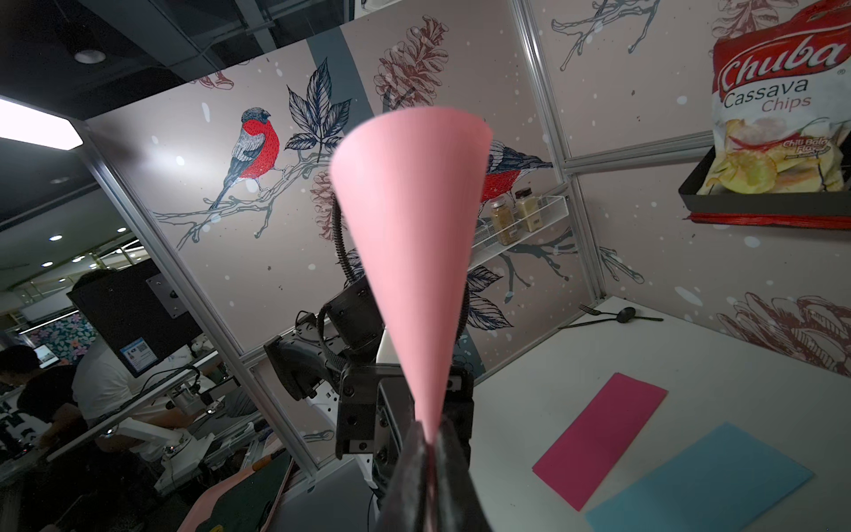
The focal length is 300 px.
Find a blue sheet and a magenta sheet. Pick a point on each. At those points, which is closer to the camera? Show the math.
Blue sheet: at (703, 484), depth ≈ 46.4 cm
Magenta sheet: at (603, 433), depth ≈ 59.5 cm
Comparison: 46.4 < 59.5
Answer: blue sheet
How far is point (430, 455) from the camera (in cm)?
8.0
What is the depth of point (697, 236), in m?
0.68
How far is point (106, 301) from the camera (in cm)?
69.6
